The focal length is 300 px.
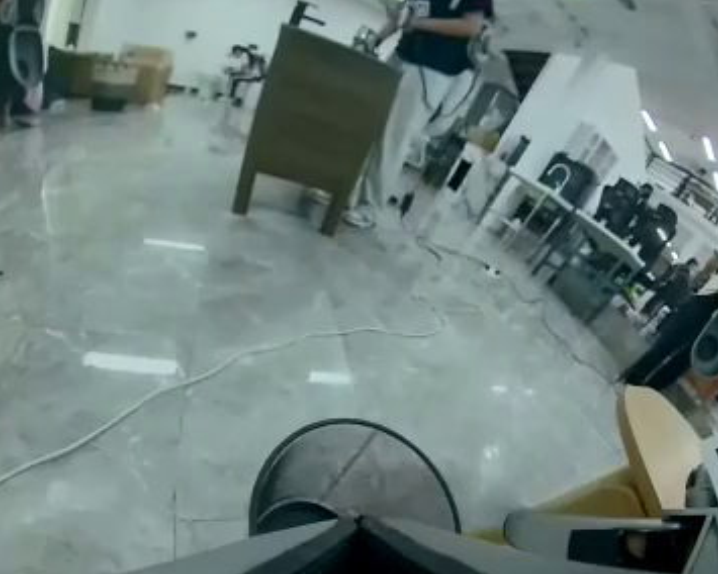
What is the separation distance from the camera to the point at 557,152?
11.117 feet

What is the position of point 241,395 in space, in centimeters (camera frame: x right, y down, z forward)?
(-24.8, 21.8, 58.7)

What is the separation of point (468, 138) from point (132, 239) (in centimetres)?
473.7

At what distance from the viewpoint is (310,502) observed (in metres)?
0.443

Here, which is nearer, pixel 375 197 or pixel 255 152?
pixel 255 152

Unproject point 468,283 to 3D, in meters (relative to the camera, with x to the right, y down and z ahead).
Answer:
(0.616, -0.031, 1.720)

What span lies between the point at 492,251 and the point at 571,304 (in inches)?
36.82

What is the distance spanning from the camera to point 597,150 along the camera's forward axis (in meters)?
4.165

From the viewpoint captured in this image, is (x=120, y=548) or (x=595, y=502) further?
(x=120, y=548)

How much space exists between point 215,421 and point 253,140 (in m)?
1.017

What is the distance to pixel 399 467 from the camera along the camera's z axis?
0.348 meters

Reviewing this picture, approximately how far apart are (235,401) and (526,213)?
3949 millimetres

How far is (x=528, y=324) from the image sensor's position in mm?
1685

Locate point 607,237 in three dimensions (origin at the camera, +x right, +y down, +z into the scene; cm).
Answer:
(212.0, -53.8, 231.4)

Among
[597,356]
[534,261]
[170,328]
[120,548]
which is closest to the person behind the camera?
[120,548]

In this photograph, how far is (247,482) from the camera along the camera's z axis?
0.440 metres

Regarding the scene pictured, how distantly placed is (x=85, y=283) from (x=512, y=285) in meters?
2.360

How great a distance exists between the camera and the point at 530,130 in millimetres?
3813

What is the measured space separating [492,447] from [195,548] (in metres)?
0.773

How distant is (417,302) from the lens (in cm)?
125.9

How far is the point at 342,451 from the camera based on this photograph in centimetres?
36.2

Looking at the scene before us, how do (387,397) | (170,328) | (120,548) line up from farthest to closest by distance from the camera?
(387,397)
(170,328)
(120,548)

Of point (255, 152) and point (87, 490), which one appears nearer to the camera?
point (87, 490)
